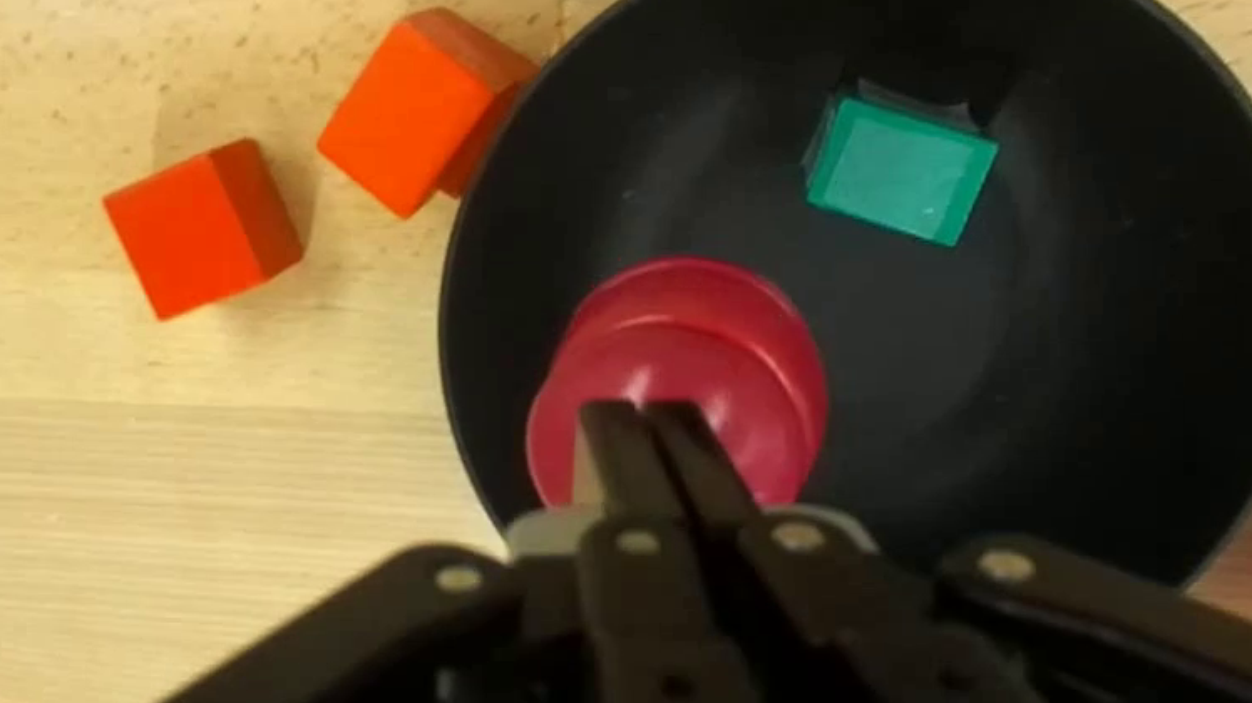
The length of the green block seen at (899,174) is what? 36 millimeters
